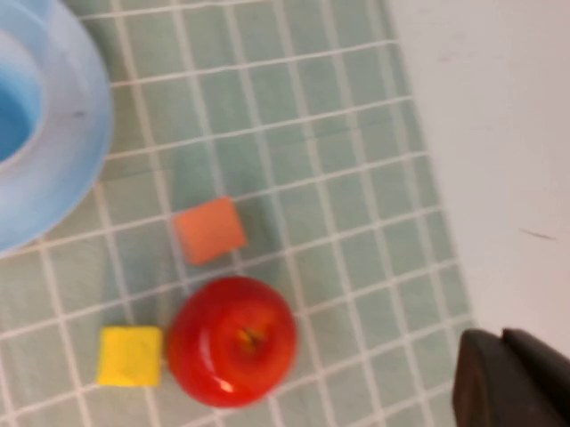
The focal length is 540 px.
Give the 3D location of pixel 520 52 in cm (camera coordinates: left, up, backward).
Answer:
(-16.8, 11.6, -37.5)

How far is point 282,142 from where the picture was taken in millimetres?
438

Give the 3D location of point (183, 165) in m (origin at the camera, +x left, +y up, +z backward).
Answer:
(0.071, 0.041, -0.404)

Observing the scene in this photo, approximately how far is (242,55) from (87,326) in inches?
9.36

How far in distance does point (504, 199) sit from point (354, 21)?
0.20m

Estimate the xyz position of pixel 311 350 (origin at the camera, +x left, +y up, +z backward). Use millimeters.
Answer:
(-26, -104, -425)

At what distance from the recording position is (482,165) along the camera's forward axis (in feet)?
1.39

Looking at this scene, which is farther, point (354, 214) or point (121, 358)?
point (354, 214)

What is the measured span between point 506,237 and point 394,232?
89 mm

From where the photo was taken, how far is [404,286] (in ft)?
1.52

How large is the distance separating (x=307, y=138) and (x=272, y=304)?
0.16 metres

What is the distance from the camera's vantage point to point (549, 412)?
0.08 meters

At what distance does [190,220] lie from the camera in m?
0.37

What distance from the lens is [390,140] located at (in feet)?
1.56

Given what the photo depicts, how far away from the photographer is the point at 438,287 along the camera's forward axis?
1.565ft

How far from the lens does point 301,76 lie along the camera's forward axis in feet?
1.48

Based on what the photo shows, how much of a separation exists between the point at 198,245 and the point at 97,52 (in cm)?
15.2

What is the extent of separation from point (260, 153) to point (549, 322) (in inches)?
9.86

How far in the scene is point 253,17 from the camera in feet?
1.44
